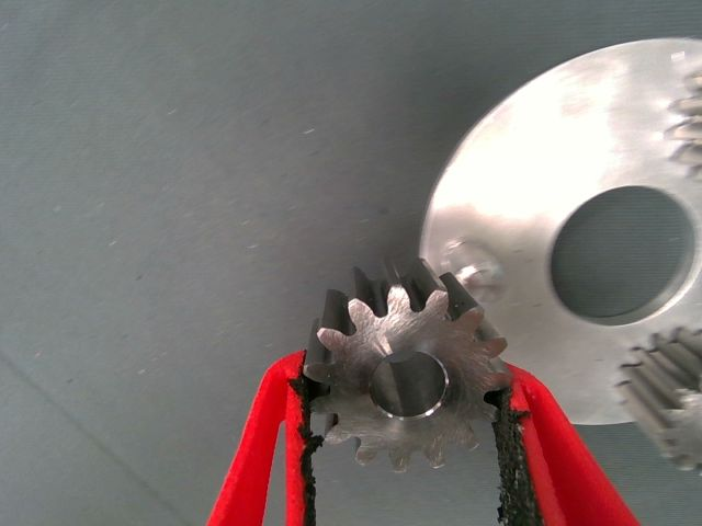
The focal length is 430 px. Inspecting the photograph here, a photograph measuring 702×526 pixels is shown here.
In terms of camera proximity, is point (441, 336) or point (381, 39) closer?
point (441, 336)

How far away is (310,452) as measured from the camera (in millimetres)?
73

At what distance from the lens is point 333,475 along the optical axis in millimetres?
190

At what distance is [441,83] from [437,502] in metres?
0.175

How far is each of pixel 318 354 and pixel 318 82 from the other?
94mm

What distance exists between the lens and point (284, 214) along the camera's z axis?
0.496ft

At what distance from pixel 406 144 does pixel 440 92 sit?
0.019m

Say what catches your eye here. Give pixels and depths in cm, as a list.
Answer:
- disc (516, 208): 13.7 cm

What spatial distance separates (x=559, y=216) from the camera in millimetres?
137

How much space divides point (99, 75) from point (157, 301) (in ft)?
0.267

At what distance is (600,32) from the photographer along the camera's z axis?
0.420 ft

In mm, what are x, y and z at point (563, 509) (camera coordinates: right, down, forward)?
(32, 38, 66)

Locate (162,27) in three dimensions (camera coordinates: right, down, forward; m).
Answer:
(-0.062, -0.076, 0.134)

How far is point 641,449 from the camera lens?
0.177 metres

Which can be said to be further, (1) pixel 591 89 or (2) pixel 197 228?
(2) pixel 197 228

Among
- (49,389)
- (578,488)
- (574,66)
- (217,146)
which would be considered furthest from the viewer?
(49,389)

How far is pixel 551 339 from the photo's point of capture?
152 mm

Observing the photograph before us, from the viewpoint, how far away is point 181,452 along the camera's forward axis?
188mm
